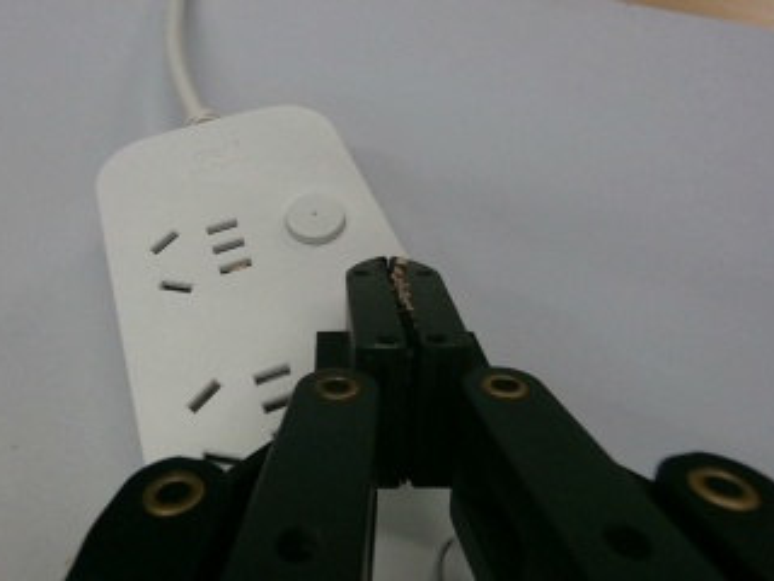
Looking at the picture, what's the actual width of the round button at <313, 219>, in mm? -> 14
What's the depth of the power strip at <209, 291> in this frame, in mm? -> 119
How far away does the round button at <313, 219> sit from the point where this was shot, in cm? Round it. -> 13
